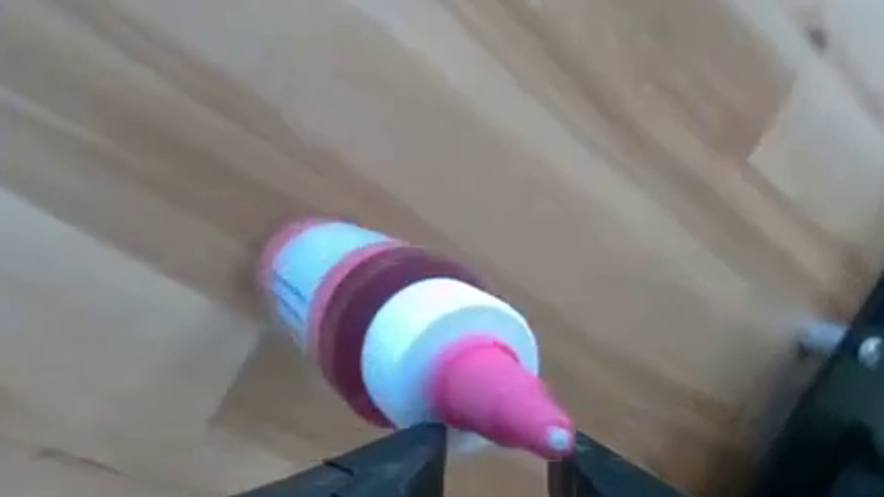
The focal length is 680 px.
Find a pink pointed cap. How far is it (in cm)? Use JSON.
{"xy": [494, 400], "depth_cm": 10.2}
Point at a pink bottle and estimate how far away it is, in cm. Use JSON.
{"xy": [419, 344], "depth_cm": 11.2}
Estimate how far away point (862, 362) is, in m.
0.25
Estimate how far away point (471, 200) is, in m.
0.21
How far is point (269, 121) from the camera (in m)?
0.18
